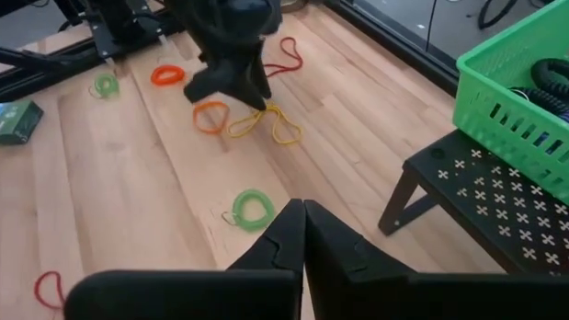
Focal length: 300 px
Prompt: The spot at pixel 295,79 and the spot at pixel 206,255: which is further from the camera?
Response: The spot at pixel 295,79 is the farther one.

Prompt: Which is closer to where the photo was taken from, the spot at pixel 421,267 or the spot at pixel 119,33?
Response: Closer: the spot at pixel 421,267

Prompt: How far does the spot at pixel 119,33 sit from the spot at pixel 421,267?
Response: Estimated: 61.4 centimeters.

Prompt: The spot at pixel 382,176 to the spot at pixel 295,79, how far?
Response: It's about 21.2 centimeters.

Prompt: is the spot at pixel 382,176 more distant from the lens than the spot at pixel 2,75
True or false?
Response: false

